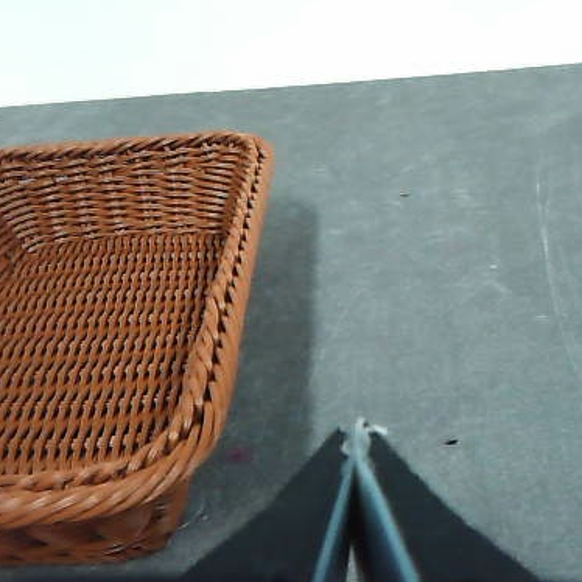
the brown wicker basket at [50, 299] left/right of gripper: Left.
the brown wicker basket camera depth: 38 cm.
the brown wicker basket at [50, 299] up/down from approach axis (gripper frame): 6 cm down.
